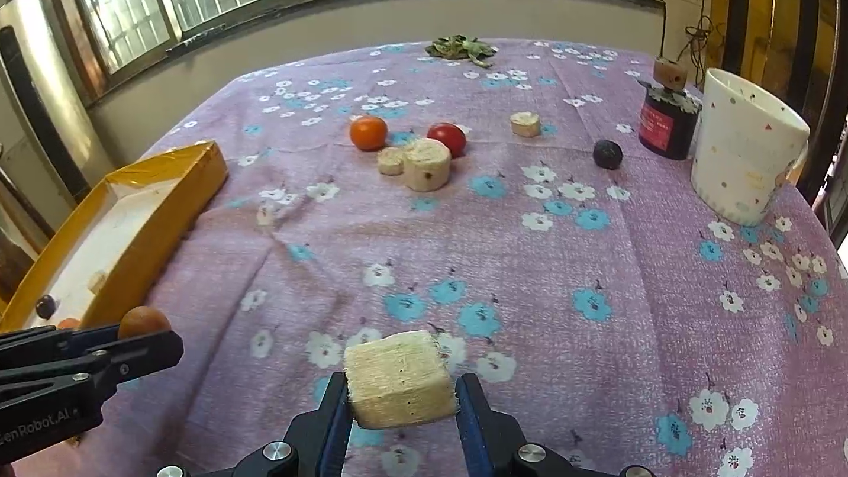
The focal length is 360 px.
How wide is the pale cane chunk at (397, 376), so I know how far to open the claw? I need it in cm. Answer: about 3cm
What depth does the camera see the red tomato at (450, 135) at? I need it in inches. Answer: about 11in
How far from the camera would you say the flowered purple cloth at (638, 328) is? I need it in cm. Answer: about 16cm
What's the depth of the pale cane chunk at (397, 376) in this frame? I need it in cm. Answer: about 11cm
